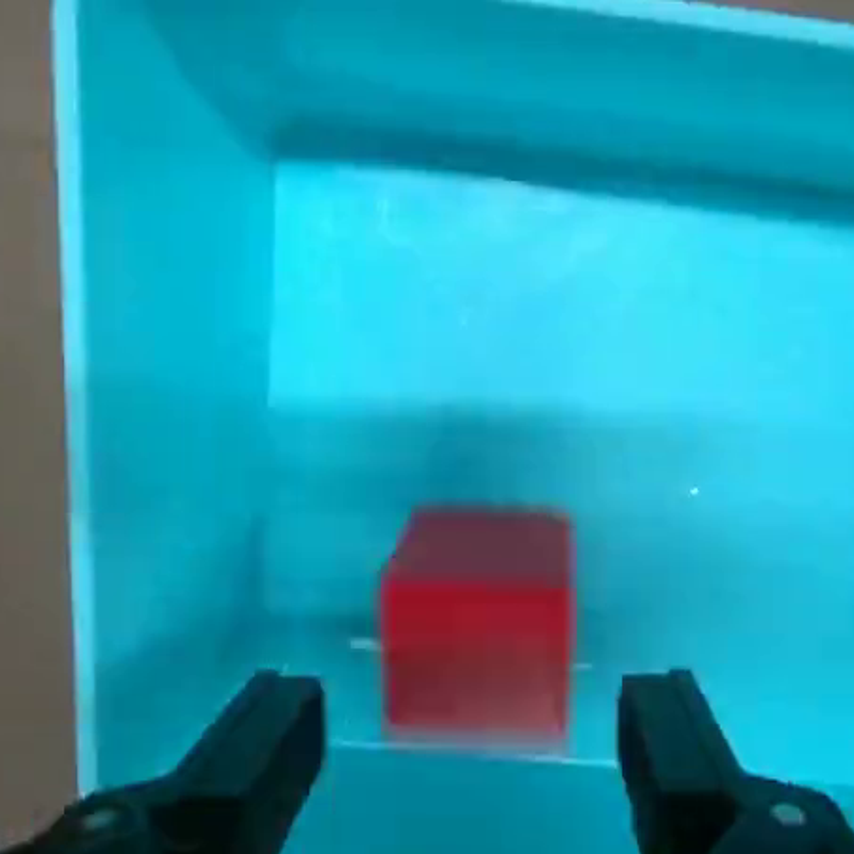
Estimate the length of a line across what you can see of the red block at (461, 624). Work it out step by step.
True size ≈ 4.7 cm
Edge pixels: (381, 624), (572, 624)
Size in the image = 572 − 381 = 191 px
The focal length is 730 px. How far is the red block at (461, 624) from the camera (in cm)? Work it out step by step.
Distance = focal length × true size / size in the image = 730 × 4.7 / 191 = 18.0 cm
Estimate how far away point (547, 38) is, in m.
0.147
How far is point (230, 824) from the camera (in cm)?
9.7
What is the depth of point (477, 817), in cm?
25.2
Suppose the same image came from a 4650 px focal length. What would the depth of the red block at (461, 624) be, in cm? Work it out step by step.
Distance = focal length × true size / size in the image = 4650 × 4.7 / 191 = 114.4 cm
